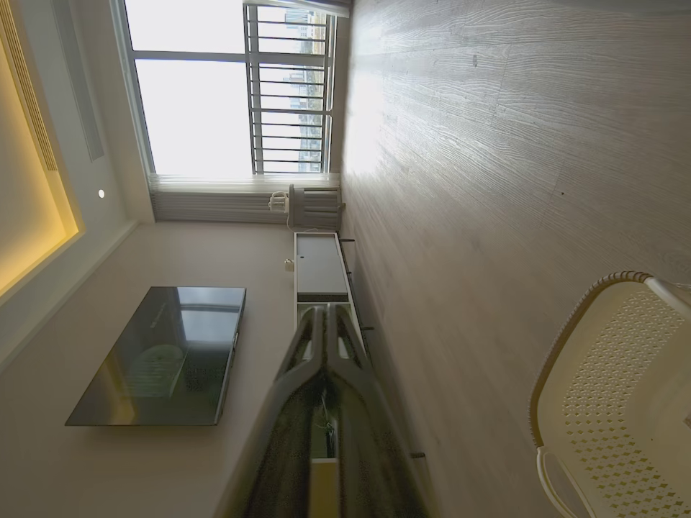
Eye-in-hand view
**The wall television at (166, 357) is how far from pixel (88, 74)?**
That's roughly 9.4 ft.

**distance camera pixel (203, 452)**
I'd say 5.2 ft.

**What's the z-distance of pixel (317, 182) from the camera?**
Roughly 11.3 ft from the viewpoint.

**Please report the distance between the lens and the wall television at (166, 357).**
Maybe 6.5 ft.

